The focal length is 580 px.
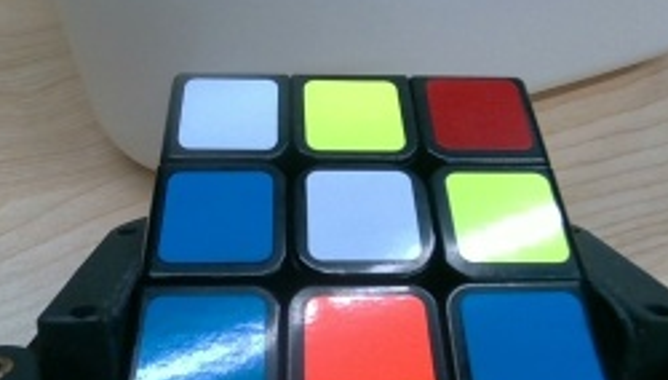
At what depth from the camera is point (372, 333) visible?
0.073m

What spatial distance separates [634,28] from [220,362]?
0.205m

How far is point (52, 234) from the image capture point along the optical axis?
173 mm

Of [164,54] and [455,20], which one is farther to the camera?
[455,20]

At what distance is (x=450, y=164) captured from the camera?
0.091 m

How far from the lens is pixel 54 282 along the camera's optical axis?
16.4cm

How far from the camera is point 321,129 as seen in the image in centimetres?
9.3

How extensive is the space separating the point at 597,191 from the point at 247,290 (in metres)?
0.173

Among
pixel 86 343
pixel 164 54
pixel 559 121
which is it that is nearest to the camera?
pixel 86 343

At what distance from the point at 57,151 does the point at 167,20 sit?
86 millimetres

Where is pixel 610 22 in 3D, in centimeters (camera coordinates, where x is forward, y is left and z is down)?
(20.7, -9.2, -5.6)

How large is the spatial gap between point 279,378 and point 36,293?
123mm

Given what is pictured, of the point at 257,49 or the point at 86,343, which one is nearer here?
the point at 86,343

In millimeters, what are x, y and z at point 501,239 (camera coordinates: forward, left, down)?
(83, -23, 7)

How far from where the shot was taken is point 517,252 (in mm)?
82

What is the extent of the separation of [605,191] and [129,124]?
0.537ft

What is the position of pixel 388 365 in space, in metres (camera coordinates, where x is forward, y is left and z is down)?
(0.071, -0.007, 0.022)

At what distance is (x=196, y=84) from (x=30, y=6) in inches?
6.98

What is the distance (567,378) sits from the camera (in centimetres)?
7.2

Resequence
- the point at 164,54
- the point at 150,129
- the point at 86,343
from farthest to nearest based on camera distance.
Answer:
the point at 150,129, the point at 164,54, the point at 86,343

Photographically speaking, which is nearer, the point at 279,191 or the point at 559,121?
the point at 279,191

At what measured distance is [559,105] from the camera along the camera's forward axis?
0.237m

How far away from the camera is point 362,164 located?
0.294 feet
